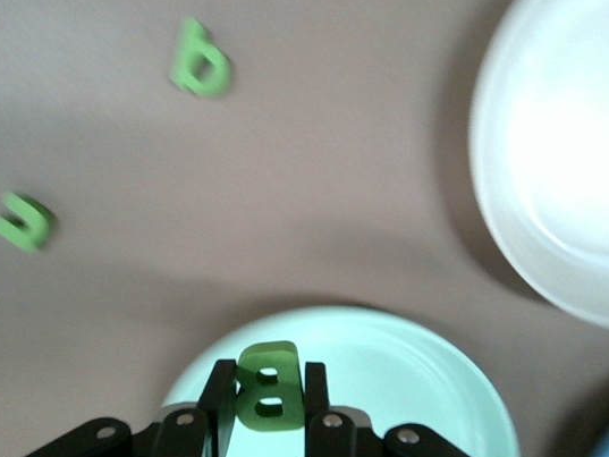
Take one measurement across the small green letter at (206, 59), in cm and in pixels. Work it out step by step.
True span ≈ 2.6 cm
Opposite edges: (179, 52), (229, 65)
Span in the image = sqrt((229 - 179)^2 + (65 - 52)^2) = 52 px
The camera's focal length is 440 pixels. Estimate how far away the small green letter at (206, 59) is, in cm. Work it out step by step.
Distance = focal length * true span / span in the image = 440 * 2.6 / 52 = 22.0 cm
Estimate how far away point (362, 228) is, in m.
0.235
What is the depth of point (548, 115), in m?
0.214
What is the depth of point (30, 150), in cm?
22.6
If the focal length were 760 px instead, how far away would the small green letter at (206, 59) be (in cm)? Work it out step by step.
Distance = focal length * true span / span in the image = 760 * 2.6 / 52 = 38.0 cm
